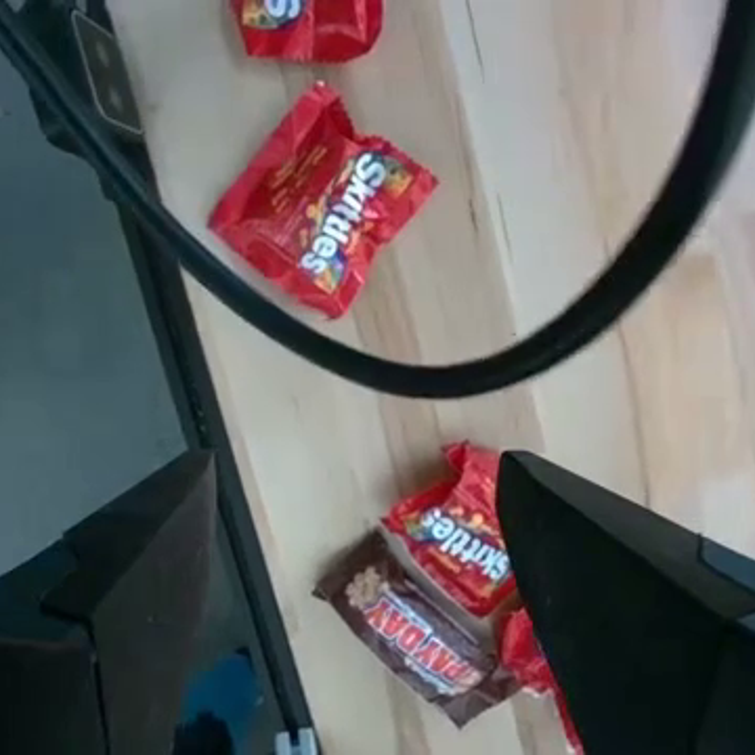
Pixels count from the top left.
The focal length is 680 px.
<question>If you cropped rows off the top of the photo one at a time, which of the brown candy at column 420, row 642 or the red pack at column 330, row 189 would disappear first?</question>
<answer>The red pack.</answer>
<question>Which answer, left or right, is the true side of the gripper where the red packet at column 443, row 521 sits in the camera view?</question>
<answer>Right.</answer>
